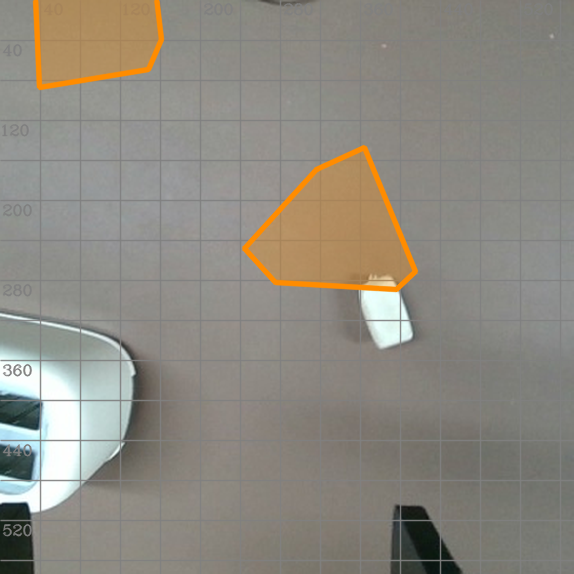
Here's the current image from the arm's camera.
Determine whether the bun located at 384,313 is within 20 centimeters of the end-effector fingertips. no
